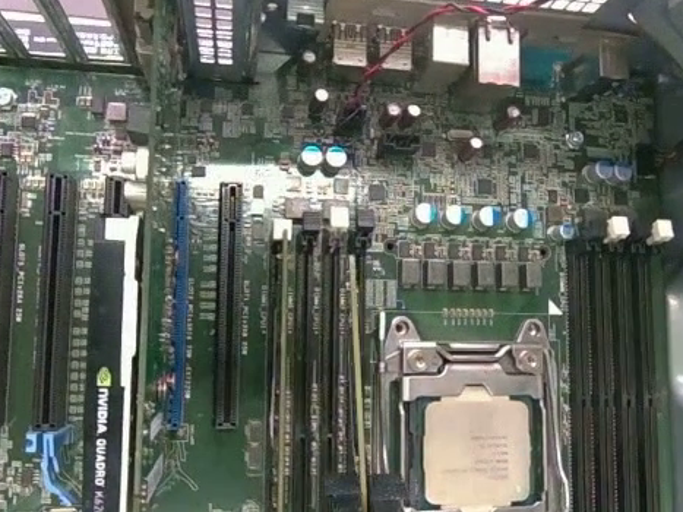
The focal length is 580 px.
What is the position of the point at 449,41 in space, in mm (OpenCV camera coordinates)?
(40, -79, 218)

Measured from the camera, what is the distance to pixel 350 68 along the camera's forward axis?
0.737ft

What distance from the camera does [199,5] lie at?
17.6cm

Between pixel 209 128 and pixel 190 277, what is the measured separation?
0.059 meters

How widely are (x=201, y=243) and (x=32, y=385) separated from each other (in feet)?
0.256

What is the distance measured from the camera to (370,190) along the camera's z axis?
23.3cm

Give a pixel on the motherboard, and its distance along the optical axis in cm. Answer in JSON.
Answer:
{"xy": [53, 138], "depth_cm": 21.3}

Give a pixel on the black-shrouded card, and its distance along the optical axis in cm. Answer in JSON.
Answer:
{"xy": [111, 386], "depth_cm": 14.2}

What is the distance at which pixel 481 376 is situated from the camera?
22.6 centimetres

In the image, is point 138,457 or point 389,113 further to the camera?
point 389,113

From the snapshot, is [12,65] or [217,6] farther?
[12,65]

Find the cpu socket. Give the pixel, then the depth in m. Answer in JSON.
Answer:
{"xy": [476, 430], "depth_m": 0.222}

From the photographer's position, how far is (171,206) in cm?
17.9

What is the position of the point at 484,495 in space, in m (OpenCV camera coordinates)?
(0.055, 0.092, 0.220)

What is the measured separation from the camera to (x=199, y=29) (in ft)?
0.627

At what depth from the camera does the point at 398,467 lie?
21.9 cm

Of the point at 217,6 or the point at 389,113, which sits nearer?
the point at 217,6

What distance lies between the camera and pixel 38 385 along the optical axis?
0.198 metres

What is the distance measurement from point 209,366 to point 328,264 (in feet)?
0.194

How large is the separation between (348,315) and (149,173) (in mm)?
99
